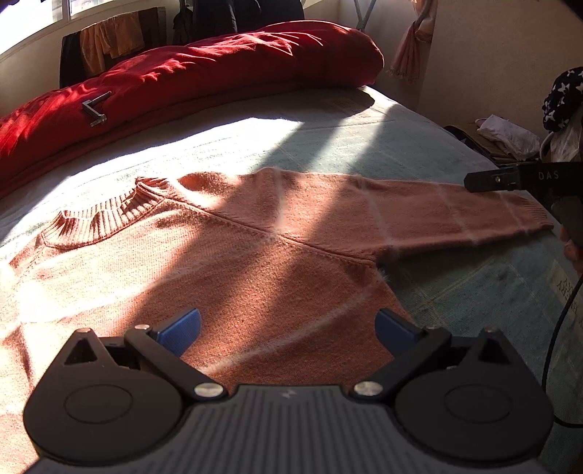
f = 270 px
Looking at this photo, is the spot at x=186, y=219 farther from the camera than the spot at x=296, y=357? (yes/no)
yes
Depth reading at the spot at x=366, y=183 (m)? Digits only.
0.32
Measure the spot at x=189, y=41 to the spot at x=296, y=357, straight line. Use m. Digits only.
1.60
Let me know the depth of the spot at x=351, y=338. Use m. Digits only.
0.18
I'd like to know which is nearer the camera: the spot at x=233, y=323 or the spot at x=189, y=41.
spot at x=233, y=323
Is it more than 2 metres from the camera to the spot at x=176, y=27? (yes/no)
no
